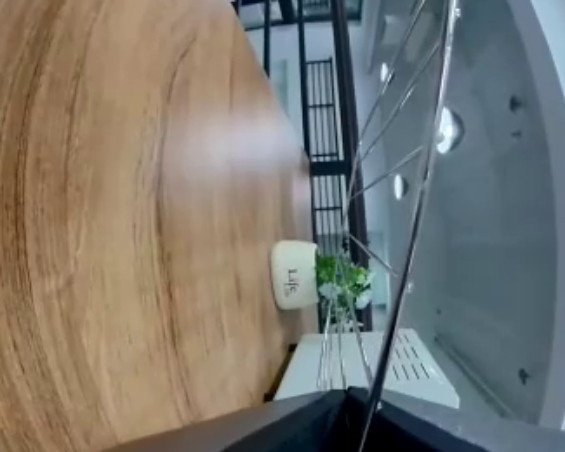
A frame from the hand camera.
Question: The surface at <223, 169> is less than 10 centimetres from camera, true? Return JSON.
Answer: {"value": false}

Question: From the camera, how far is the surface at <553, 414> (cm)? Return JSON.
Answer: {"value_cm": 83.0}

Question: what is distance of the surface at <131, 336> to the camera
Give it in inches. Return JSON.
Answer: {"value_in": 5.9}

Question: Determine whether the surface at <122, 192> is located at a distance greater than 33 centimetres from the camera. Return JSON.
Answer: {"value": false}

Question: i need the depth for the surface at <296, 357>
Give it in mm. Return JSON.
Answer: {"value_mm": 435}

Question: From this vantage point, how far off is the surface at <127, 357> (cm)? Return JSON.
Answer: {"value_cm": 14.2}

